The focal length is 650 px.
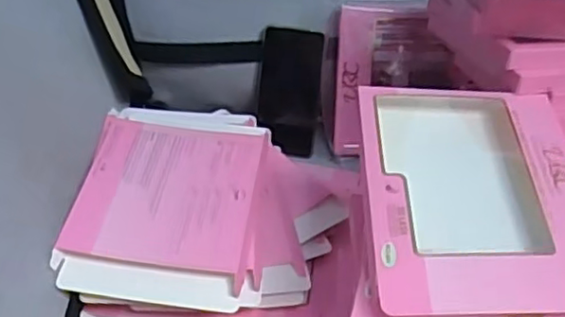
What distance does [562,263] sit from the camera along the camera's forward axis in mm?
435

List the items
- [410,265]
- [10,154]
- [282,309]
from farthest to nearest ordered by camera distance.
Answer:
[282,309], [10,154], [410,265]

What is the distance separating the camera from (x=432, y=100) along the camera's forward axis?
1.815 feet

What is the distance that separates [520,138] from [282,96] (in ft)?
1.151

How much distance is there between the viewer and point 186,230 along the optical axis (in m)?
0.586

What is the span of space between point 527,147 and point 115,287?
36.0 cm

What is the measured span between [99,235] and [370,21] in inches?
15.93

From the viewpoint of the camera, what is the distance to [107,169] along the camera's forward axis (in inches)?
24.67

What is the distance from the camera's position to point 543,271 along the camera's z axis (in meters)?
0.436

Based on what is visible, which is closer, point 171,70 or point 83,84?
point 83,84

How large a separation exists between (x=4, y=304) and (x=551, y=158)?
42.9 centimetres

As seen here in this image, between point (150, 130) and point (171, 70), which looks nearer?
point (150, 130)

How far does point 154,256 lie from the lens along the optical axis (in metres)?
0.569

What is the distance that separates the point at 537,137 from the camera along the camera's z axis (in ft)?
1.681

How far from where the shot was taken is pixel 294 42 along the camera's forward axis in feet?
2.539

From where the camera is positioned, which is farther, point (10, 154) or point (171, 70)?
point (171, 70)

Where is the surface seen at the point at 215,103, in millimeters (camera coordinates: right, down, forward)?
(-85, -70, 819)

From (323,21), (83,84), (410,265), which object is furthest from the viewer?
(323,21)

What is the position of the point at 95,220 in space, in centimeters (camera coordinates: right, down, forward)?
(-17.0, 5.6, 58.3)

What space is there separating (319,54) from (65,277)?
1.288 ft

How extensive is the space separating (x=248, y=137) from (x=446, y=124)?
0.215 meters

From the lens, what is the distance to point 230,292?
1.803 ft

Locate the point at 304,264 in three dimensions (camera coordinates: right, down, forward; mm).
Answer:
(21, 101, 618)
